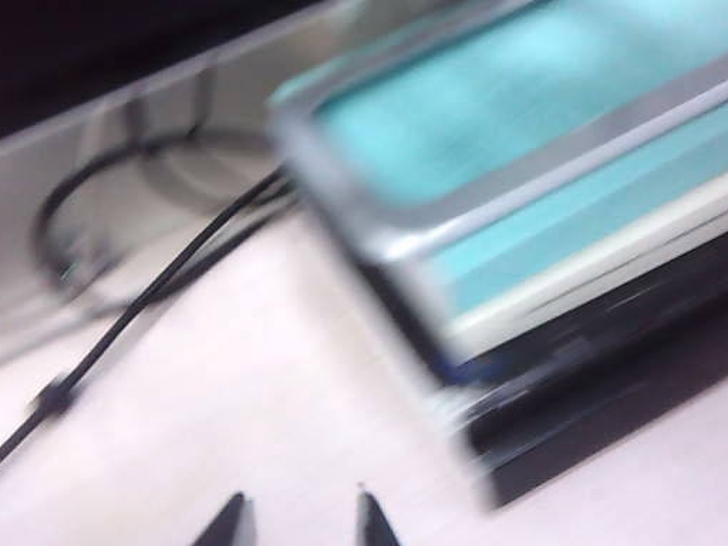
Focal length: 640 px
Find out if the surface at (420, 144) is farther than 19 inches from the camera Answer: no
Tell me the distance between the camera and the surface at (673, 400). I need it in inches. Roughly is fine. Answer: 11 inches
If you measured straight from the surface at (241, 472) to the surface at (673, 400) with a ruler, what would you get? I need it in inches. Roughly is fine. Answer: 8 inches
What's the distance from my viewpoint to the surface at (241, 472)? I need it in inches. Roughly is fine. Answer: 12 inches
How far back from the lens is the surface at (95, 354)? I need it in inches. Roughly is fine. Answer: 15 inches
Quick check: how far is the surface at (378, 114) from the surface at (386, 185)? I need it in inches. Roughly is fine. Answer: 2 inches
Depth to the surface at (386, 185), please. I need it in inches. Roughly is fine. Answer: 10 inches
